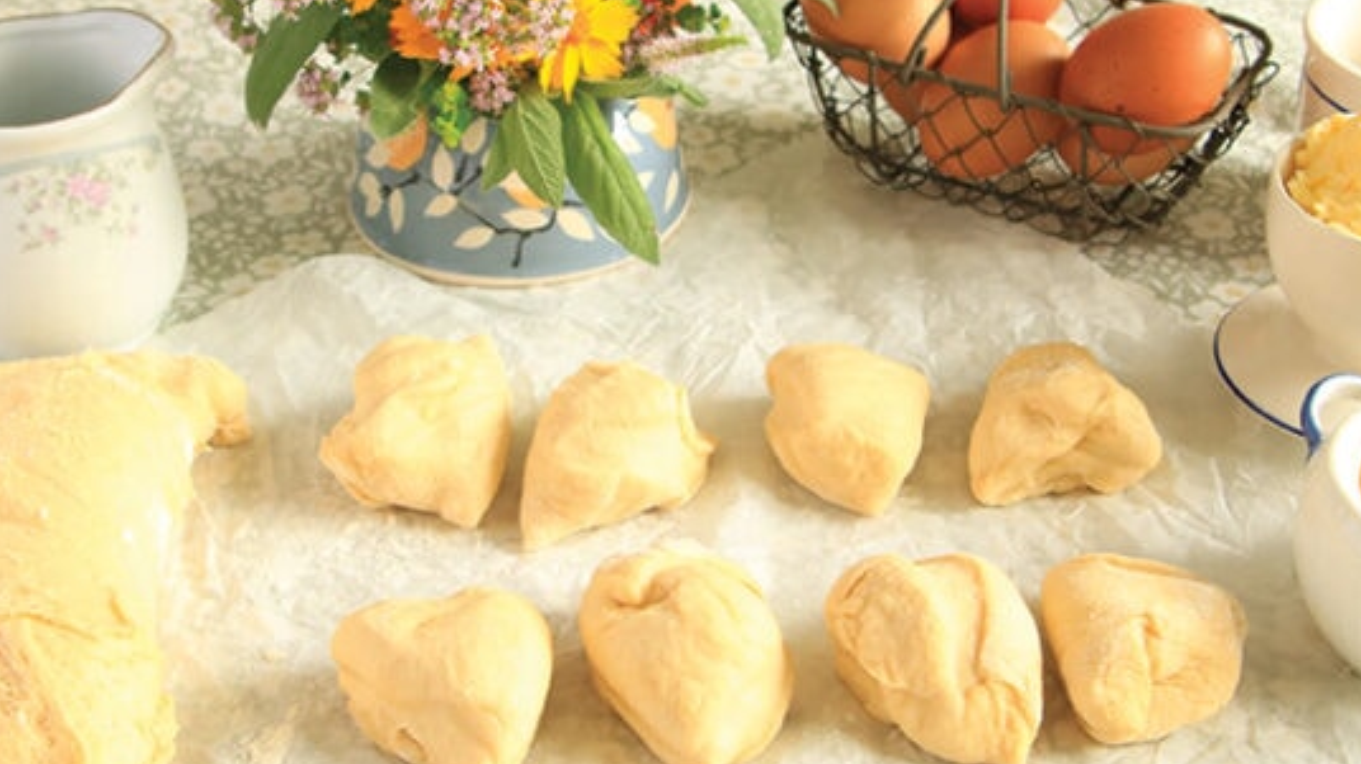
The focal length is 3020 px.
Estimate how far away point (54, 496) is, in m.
0.766
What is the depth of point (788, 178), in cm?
96.7
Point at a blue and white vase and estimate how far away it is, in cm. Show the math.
Pixel: (504, 217)
Edge pixels: (356, 217), (689, 189)
Span in the image = √((689 − 356)² + (217 − 189)²) = 334 px
True span ≈ 10.0 cm
Distance from the camera = focal length × true span / span in the image = 3020 × 10.0 / 334 = 90.4 cm
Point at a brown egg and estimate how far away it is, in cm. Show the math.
Pixel: (1143, 87)
Edge pixels: (1075, 171), (1207, 11)
Span in the image = √((1207 − 1075)² + (171 − 11)²) = 207 px
True span ≈ 6.0 cm
Distance from the camera = focal length × true span / span in the image = 3020 × 6.0 / 207 = 87.5 cm
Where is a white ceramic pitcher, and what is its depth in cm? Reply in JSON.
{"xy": [11, 189], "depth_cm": 83.7}
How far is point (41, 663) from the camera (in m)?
0.733
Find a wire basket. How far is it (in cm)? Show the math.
Pixel: (1014, 125)
Edge pixels: (811, 90), (1248, 120)
Span in the image = √((1248 − 811)² + (120 − 90)²) = 438 px
True span ≈ 13.3 cm
Distance from the camera = focal length × true span / span in the image = 3020 × 13.3 / 438 = 91.7 cm
